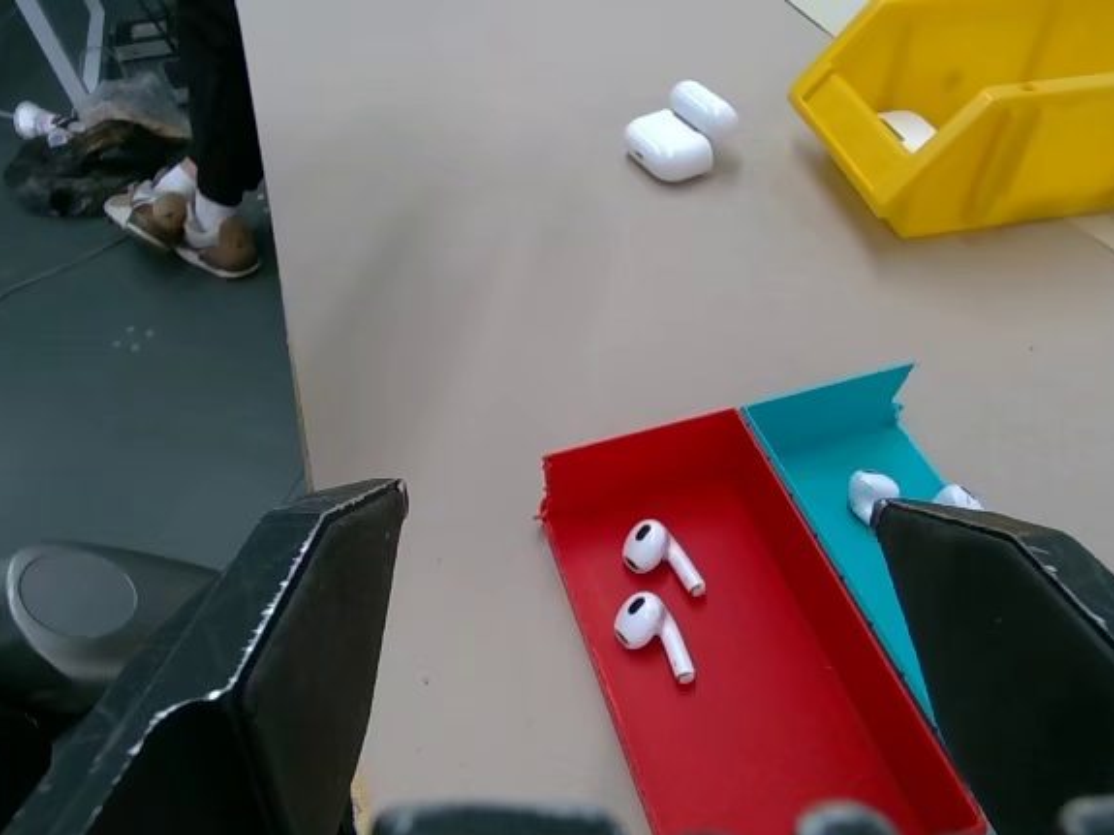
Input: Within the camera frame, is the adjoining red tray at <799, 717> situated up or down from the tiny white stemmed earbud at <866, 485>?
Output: down
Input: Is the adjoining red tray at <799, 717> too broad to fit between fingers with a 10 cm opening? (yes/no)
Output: no
